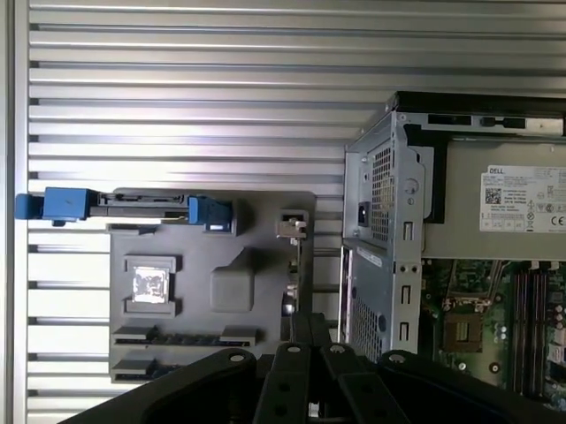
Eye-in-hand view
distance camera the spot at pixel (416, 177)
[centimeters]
Roughly 20.7 cm from the viewpoint.
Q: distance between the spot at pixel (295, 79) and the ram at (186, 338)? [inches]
About 11.7 in, straight-line.
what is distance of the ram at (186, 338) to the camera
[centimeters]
About 36.2 cm from the camera.
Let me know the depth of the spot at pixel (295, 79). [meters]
0.375 m or so.
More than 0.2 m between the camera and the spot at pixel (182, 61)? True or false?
true
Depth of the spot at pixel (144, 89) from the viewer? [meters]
Somewhere near 0.374 m.
